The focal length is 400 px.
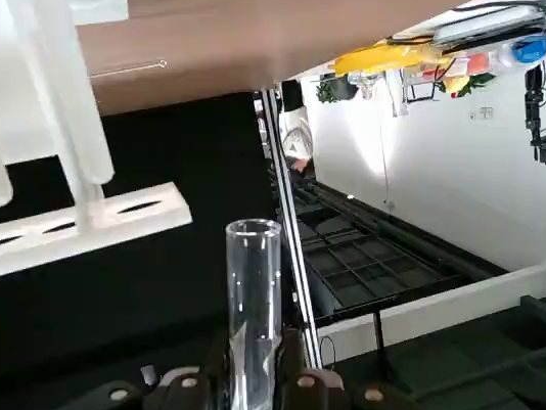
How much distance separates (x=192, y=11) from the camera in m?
0.23

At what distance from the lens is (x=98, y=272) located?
1.29m

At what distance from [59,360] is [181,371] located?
1454 mm

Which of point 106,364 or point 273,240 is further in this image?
point 106,364

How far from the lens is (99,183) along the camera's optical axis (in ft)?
0.41

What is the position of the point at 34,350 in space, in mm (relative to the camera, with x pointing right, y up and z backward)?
(-784, -477, -1288)

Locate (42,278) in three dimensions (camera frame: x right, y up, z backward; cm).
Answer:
(-72.9, -23.3, -125.1)

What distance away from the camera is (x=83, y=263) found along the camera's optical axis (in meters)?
1.27

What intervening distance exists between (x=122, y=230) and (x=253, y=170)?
1204 millimetres

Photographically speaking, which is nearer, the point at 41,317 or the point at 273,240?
the point at 273,240

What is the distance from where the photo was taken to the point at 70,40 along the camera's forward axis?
0.12 meters

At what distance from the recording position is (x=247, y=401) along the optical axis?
13.9 centimetres

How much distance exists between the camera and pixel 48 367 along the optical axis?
4.295ft

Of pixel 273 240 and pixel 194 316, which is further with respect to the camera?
pixel 194 316

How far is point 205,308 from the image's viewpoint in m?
1.39

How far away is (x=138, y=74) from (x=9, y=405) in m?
1.38

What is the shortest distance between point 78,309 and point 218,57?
1.15 metres

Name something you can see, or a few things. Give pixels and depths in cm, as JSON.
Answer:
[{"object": "test tube", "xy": [253, 308], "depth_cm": 13.6}]
